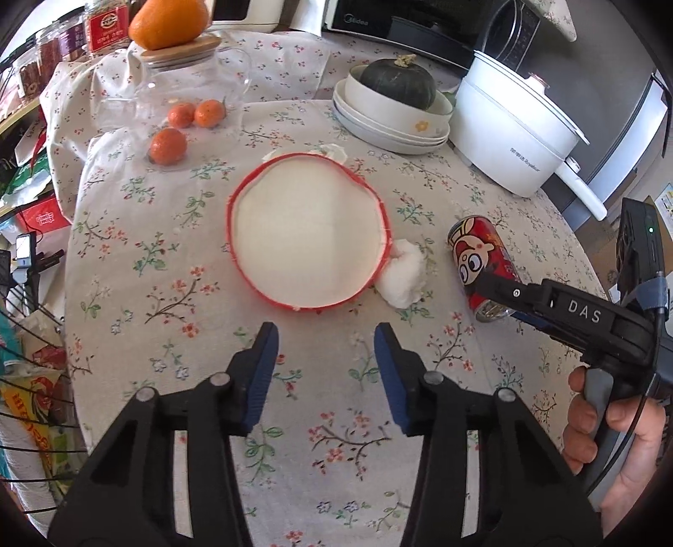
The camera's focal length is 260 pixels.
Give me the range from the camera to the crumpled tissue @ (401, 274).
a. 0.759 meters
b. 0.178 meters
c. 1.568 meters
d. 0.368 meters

b

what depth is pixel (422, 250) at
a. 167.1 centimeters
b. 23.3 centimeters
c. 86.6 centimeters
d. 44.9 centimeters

b

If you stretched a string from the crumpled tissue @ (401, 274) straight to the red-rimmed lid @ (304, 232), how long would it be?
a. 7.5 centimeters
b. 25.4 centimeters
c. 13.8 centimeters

a

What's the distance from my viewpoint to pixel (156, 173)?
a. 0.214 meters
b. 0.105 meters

a

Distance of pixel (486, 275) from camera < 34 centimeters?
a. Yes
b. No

a

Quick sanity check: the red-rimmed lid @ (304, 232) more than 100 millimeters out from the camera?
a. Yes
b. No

a

